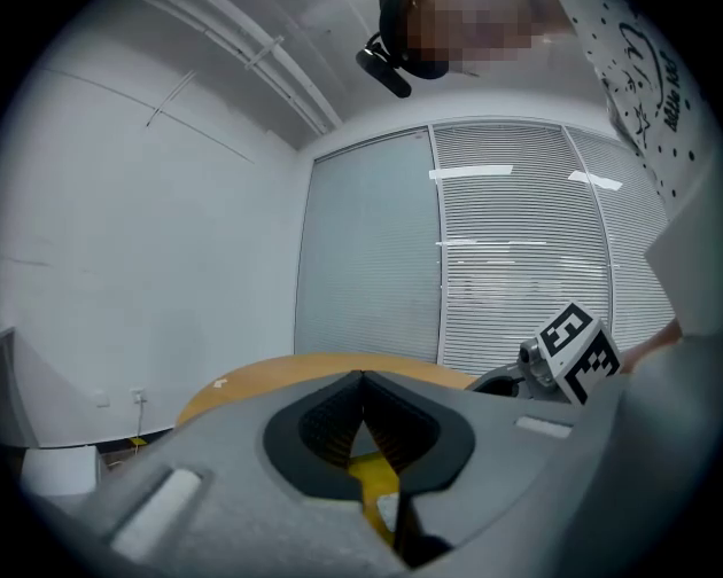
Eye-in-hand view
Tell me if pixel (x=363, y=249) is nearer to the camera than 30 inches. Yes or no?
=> no
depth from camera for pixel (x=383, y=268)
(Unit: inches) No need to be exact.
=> approximately 43 inches
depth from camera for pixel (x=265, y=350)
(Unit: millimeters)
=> approximately 1243 millimeters
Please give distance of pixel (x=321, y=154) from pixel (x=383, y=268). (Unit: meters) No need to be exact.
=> approximately 1.35 meters
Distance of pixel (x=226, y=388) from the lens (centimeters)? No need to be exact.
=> approximately 42 centimeters
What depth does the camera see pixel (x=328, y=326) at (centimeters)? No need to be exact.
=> approximately 121 centimeters
